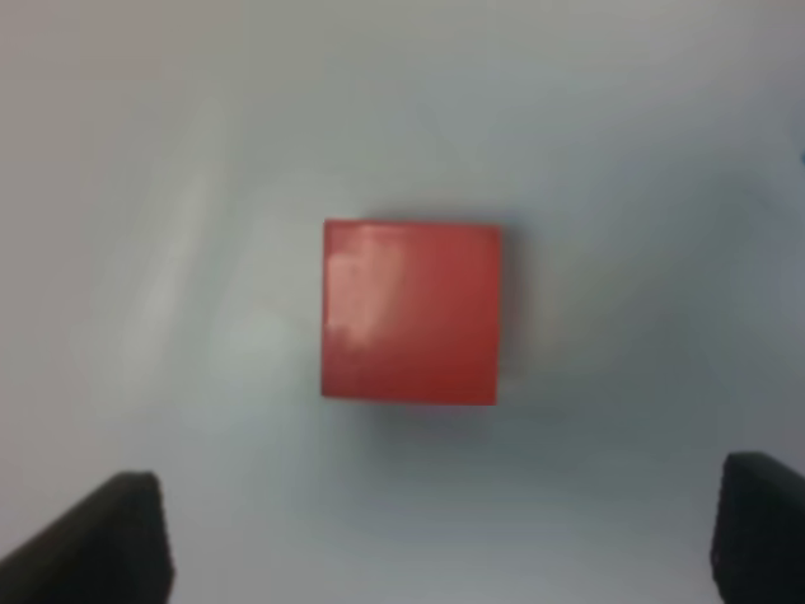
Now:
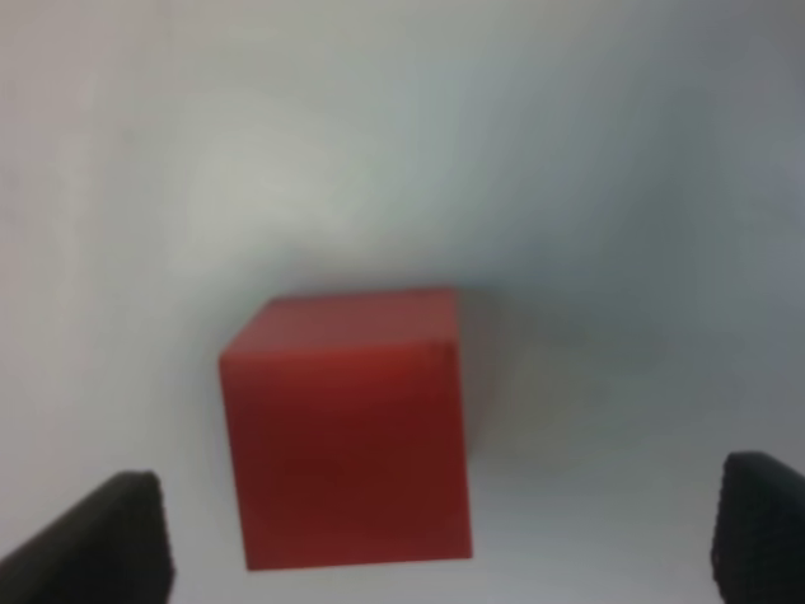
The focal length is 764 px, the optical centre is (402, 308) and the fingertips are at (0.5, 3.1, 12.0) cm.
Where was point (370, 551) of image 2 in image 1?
[417, 387]
